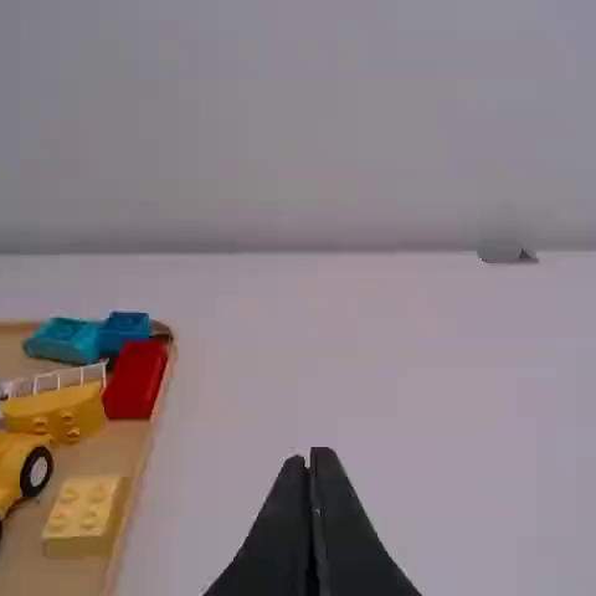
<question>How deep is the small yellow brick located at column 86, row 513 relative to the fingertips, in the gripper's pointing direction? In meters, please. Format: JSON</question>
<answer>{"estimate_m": 0.115}</answer>
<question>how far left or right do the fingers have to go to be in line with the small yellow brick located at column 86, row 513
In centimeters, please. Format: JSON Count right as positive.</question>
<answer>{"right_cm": -12.2}</answer>
